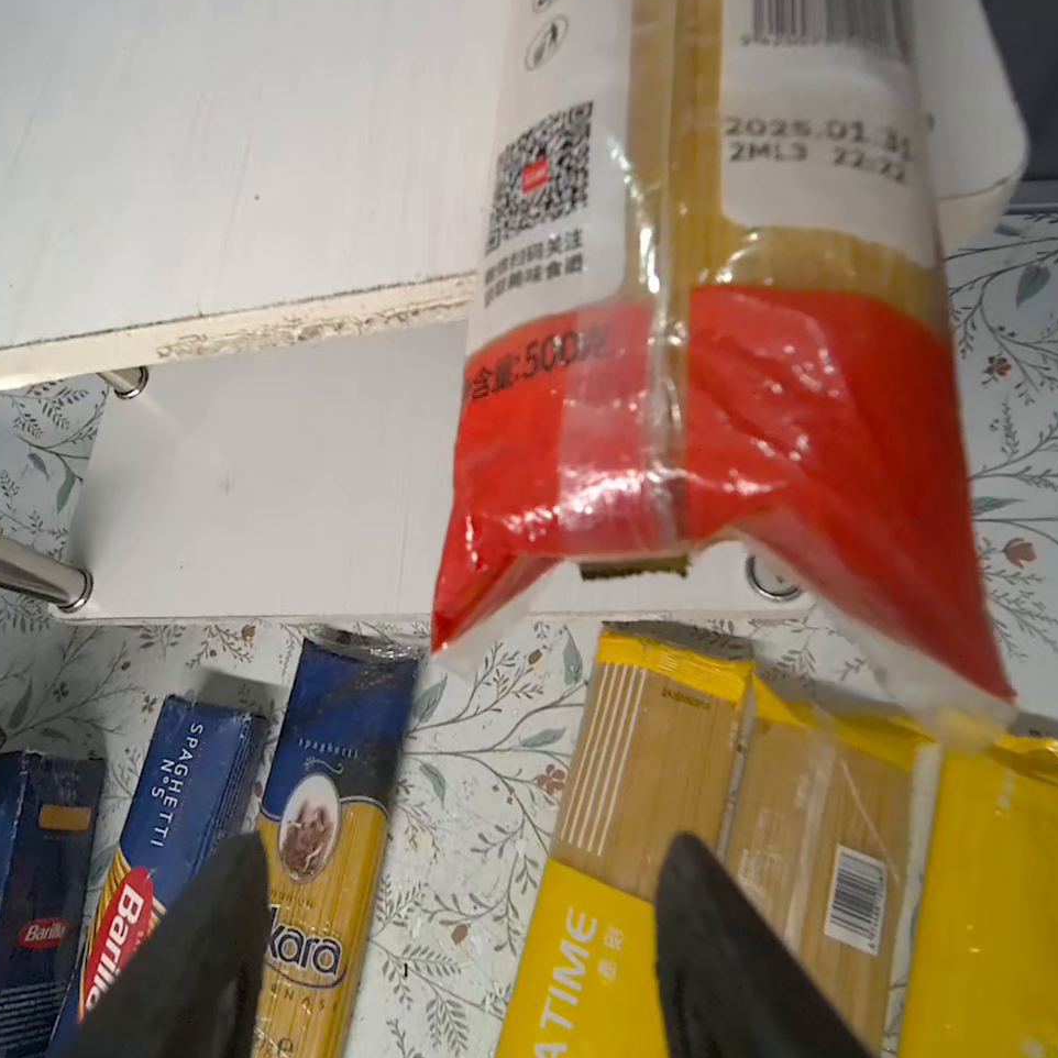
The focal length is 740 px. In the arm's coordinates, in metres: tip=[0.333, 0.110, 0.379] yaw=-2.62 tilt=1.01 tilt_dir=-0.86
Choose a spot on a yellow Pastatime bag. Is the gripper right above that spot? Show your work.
Yellow Pastatime bag: pixel (1046, 824)
Spot straight below the gripper: (649, 889)
Gap right in the picture ≈ 0.186 m
Gap up in the picture ≈ 0.023 m
Picture right, in the arm's axes = (cos(yaw), sin(yaw)) = (cos(-2.62), sin(-2.62)) = (-0.867, -0.498)
Picture up, in the arm's axes = (-sin(yaw), cos(yaw)) = (0.498, -0.867)
Move = gap right * picture right + gap up * picture up = 0.186 * (-0.867, -0.498) + 0.023 * (0.498, -0.867) = (-0.150, -0.113) m
Target = tip + move = (0.333, 0.110) + (-0.150, -0.113) = (0.183, -0.003) m
Distance to move = sqrt((-0.150)^2 + (-0.113)^2) = 0.188 m
Lined up (within 0.02 m)? 0.188 >= 0.02, so no
